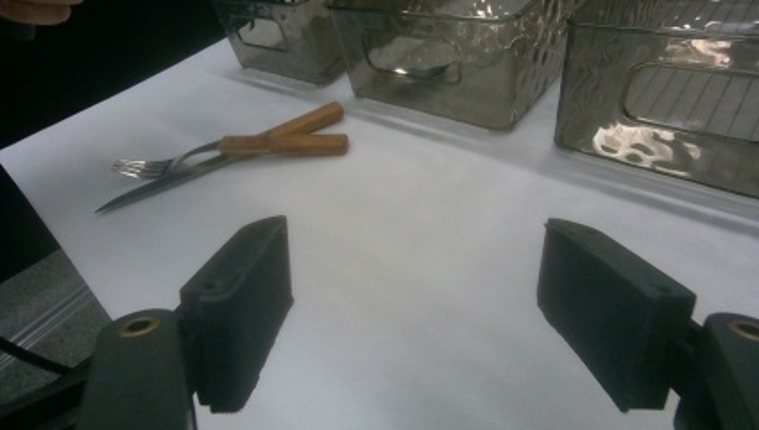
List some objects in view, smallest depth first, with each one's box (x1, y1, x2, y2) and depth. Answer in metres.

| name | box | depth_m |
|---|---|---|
| transparent gray plastic basket | [555, 0, 759, 197] | 0.182 |
| transparent gray plastic basket | [328, 0, 582, 129] | 0.235 |
| fork with wooden handle | [111, 102, 349, 179] | 0.288 |
| knife with wooden handle | [97, 102, 349, 213] | 0.288 |
| transparent gray plastic basket | [211, 0, 345, 84] | 0.346 |

